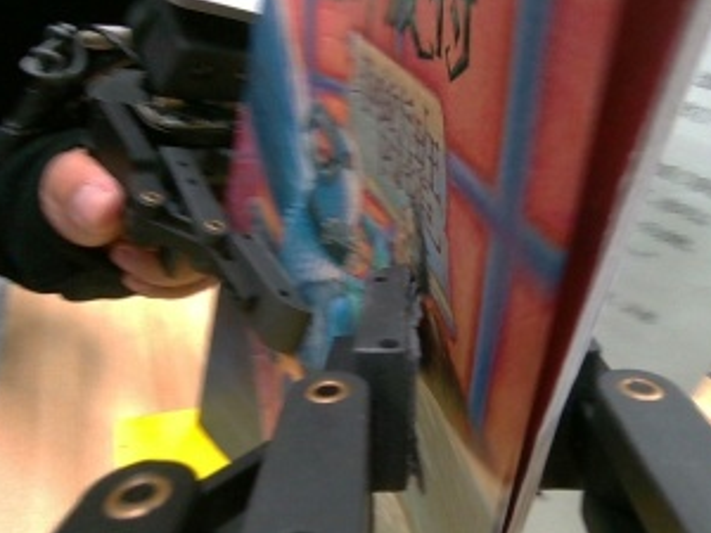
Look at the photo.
Q: What depth would a depth sensor at the camera report for pixel (74, 138)? In cm, please. Digits only.
A: 26.1
Q: Tell me the distance from the viewpoint to pixel (136, 219). In cm, please. Digits only.
A: 19.6
Q: Find how much deeper pixel (15, 242) is than pixel (238, 95) in this image. In cm, please. Digits only.
A: 4.7
Q: Tell me the distance from the viewpoint to pixel (39, 382). In cm, please. Digits only.
A: 33.0
Q: the depth at pixel (88, 226)? In cm, please. Digits only.
A: 22.0
Q: Let me know the depth of pixel (31, 356). In cm, please. Digits only.
A: 34.8
Q: Kindly provide the distance between pixel (39, 382) and pixel (238, 95). In cm, please. Digits only.
A: 22.7
Q: how far is it pixel (88, 226) to pixel (15, 242)
In cm, please. Digits only.
A: 7.3
